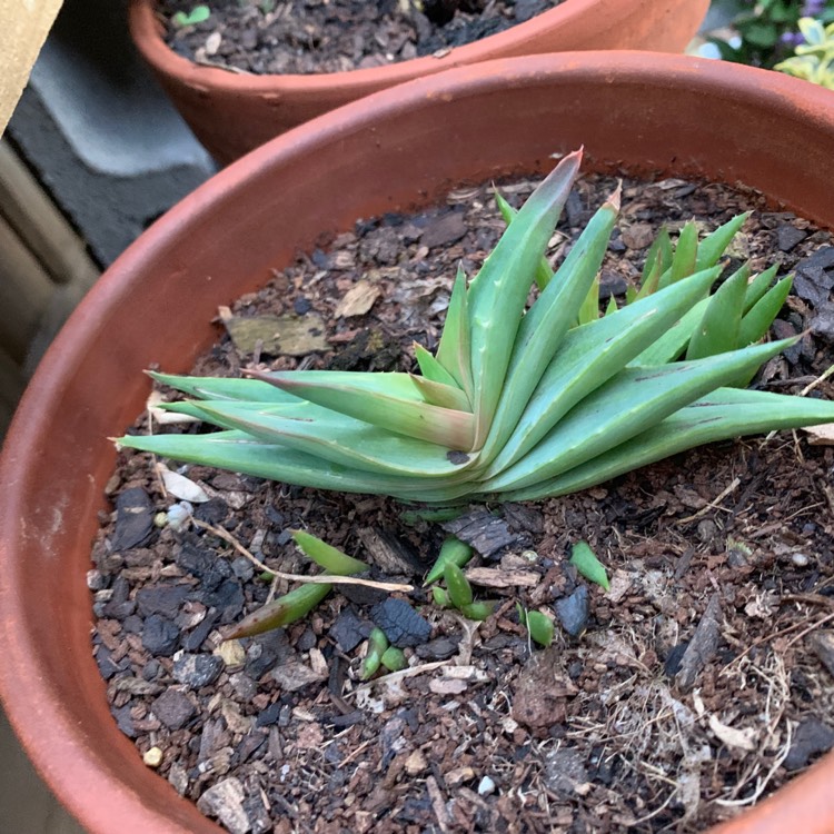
Q1. Tell me the distance from the camera to the surface at (634, 545).
A1. Around 38.2 cm.

Q2. I need to know if the succulent leaf near (626, 410) is closer than 70 cm to the camera. True or false?
A2. True.

Q3. From where this photo was taken, how far away is the green succulent leaf near (510, 289)?
A3. Around 36.4 cm.

Q4. Find the distance between the succulent leaf near (626, 410) and the surface at (30, 621).
A4. Around 20.2 cm.

Q5. How far away does the surface at (675, 657) sit from the point where this was shot?
A5. Around 36.1 cm.

Q6. Please tell me the depth of the surface at (30, 621) as seen from the camera.
A6. Around 39.0 cm.

